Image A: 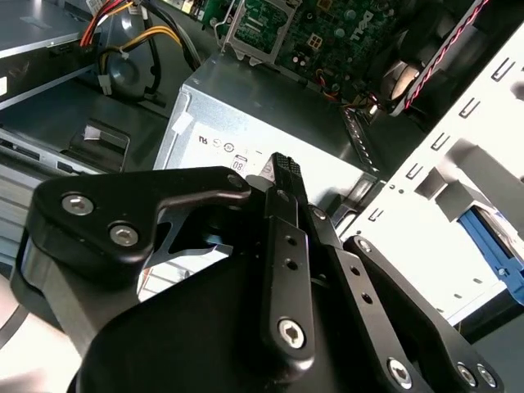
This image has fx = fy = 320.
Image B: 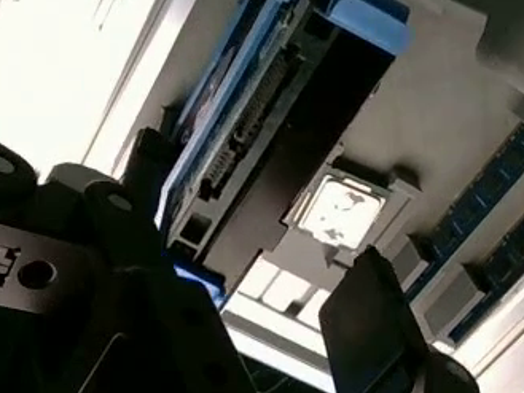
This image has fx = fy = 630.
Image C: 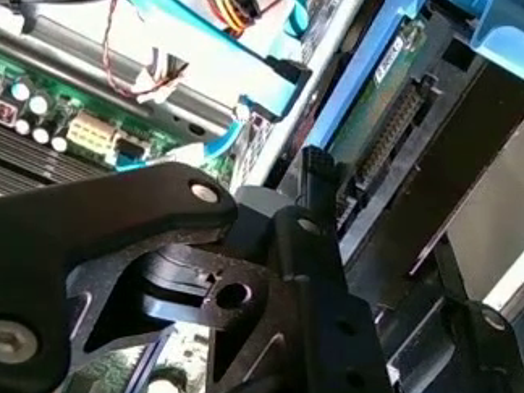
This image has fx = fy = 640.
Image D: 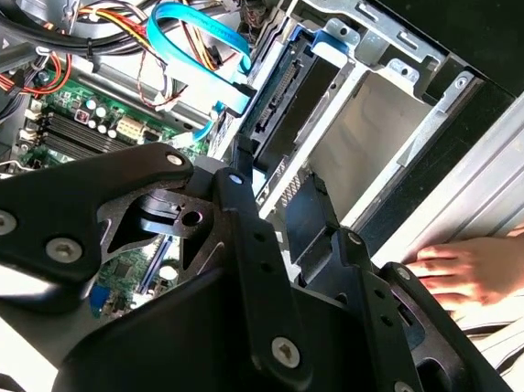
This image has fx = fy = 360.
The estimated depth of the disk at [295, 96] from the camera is 18.1cm.
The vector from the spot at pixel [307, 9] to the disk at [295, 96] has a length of 3.9cm.
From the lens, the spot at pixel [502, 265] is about 39.9cm away.
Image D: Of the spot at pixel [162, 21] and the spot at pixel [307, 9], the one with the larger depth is the spot at pixel [162, 21].
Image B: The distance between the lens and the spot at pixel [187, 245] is 15.7cm.
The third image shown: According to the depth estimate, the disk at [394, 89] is 14.1cm from the camera.
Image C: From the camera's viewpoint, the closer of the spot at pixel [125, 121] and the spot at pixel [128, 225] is the spot at pixel [128, 225].
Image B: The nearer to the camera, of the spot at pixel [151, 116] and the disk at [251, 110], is the disk at [251, 110].
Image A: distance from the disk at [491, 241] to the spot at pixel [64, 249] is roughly 37.4cm
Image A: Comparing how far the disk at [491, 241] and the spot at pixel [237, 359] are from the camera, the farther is the disk at [491, 241].
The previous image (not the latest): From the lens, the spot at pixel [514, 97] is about 13.1cm away.
